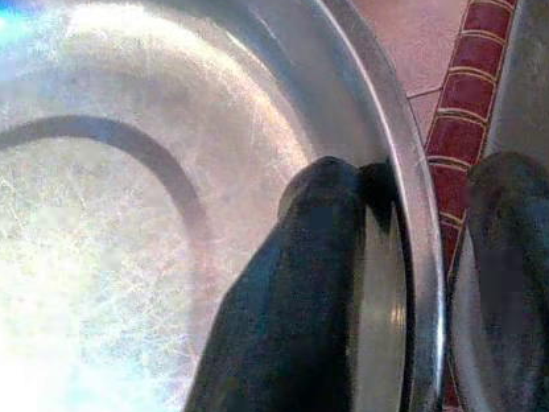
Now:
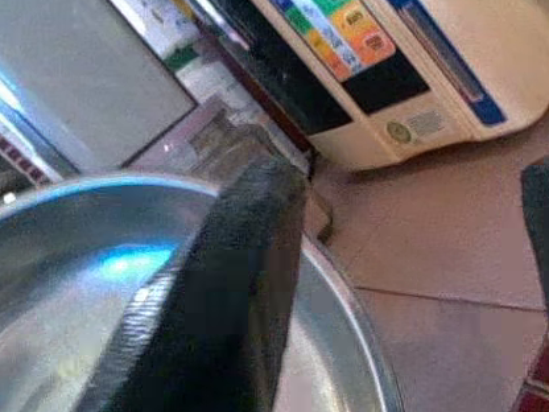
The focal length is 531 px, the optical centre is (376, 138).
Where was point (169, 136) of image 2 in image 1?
out of view
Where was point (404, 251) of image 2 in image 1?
hidden
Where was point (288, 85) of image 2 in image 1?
out of view
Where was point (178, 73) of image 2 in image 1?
out of view
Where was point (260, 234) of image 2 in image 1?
on the gripper
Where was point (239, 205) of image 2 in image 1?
on the gripper
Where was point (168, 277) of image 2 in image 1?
on the gripper
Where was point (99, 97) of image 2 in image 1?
out of view
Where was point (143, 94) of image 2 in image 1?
out of view
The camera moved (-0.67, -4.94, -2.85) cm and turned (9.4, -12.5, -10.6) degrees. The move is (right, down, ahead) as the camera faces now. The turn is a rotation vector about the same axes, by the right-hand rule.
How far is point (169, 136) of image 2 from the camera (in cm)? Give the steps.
Same point in image 1: out of view, so can't triangulate
Estimated depth ≈ 37.1 cm
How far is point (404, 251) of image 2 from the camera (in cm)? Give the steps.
Same point in image 1: hidden, so can't triangulate
Estimated depth ≈ 33.5 cm
